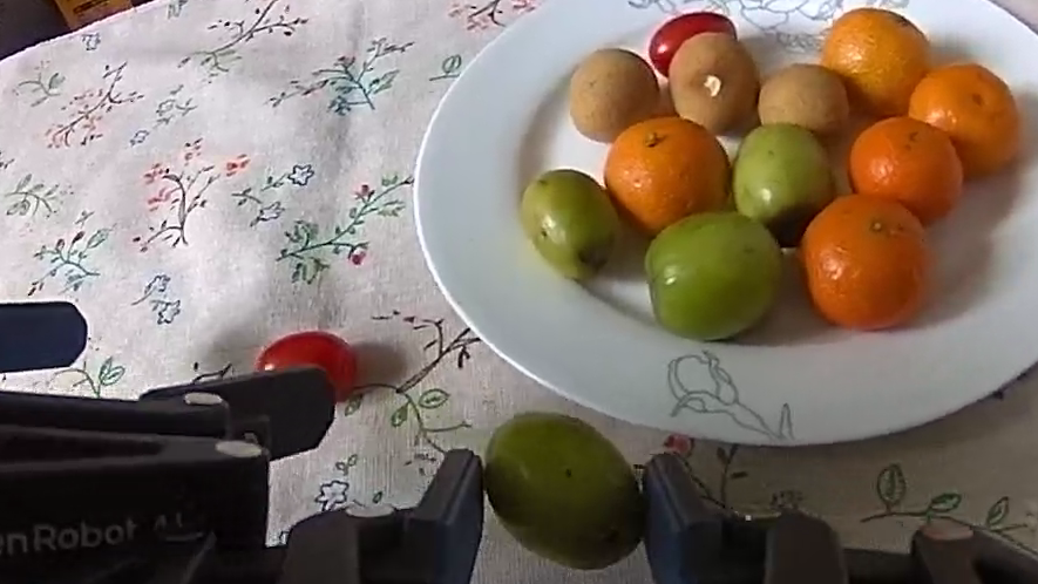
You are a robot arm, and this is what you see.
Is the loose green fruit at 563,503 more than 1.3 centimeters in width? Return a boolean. True
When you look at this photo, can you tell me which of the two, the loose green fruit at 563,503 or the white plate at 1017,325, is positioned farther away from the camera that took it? The white plate.
